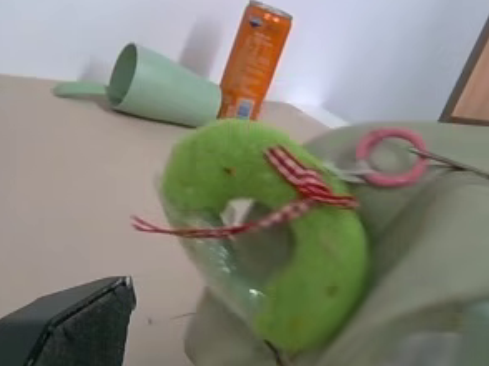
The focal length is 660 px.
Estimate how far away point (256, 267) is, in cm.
19.6
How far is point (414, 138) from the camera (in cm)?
21.5
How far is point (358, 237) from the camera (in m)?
0.188
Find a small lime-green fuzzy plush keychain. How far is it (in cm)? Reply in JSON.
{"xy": [223, 163], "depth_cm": 18.7}
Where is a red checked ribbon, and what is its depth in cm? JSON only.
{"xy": [308, 183], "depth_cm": 18.2}
